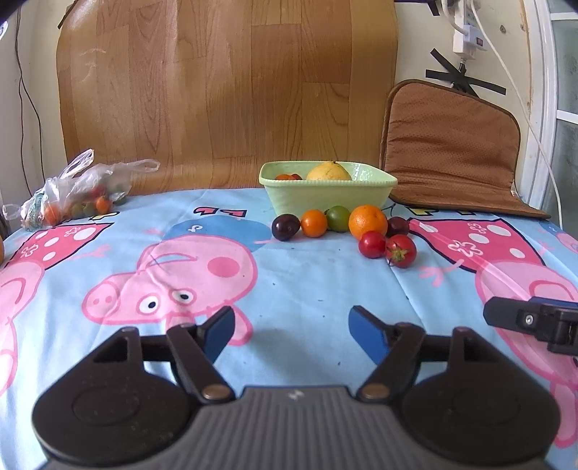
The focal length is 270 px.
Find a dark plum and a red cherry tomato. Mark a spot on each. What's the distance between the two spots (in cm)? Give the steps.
Dark plum: at (285, 226), depth ≈ 26.8 cm
Red cherry tomato: at (400, 247), depth ≈ 22.0 cm
Gap in the image plane ≈ 10.2 cm
Depth gap = 26.8 − 22.0 = 4.8 cm
Straight-line distance = √(gap in the image plane² + depth gap²) = √(10.2² + 4.8²) = 11.3 cm
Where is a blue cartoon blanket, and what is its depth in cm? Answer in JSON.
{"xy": [157, 265], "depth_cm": 23.2}
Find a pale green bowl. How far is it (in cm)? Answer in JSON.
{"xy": [372, 185], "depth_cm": 29.0}
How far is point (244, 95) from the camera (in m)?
0.42
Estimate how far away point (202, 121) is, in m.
0.45
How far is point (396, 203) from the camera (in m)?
0.39
